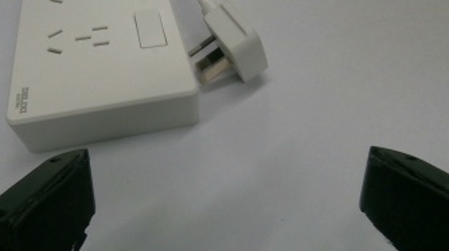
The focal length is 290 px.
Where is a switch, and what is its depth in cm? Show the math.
Position in the image: (147, 18)
Edges: (137, 31), (162, 26)
Span in the image = sqrt((162 - 137)**2 + (31 - 26)**2) = 25 px
True span ~ 1.4 cm
Distance = focal length * true span / span in the image = 290 * 1.4 / 25 = 16.2 cm
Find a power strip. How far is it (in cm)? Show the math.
Position in the image: (104, 86)
Edges: (14, 66), (190, 66)
Span in the image = 190 - 14 = 176 px
True span ~ 8.6 cm
Distance = focal length * true span / span in the image = 290 * 8.6 / 176 = 14.2 cm
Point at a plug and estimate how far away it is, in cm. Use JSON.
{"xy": [238, 54], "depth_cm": 14.6}
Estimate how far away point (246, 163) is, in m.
0.144
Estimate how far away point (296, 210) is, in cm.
13.2
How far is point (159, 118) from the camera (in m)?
0.144
